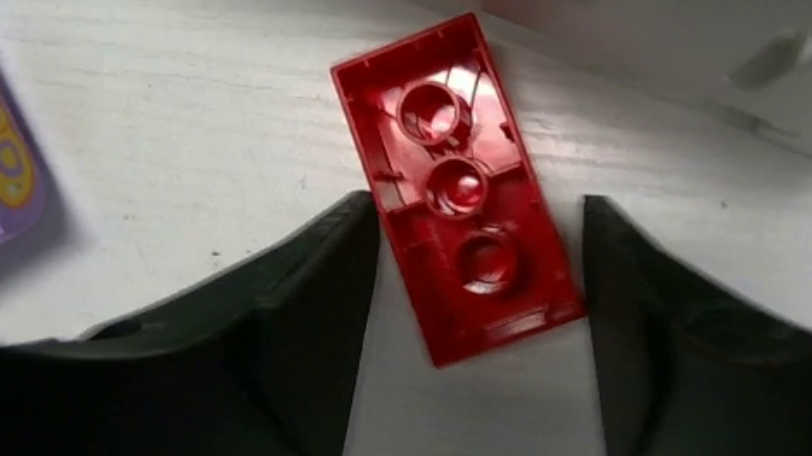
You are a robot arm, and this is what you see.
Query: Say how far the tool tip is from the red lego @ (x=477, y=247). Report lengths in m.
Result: Approximately 0.009 m.
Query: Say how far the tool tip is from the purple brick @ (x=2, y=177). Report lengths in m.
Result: Approximately 0.105 m.
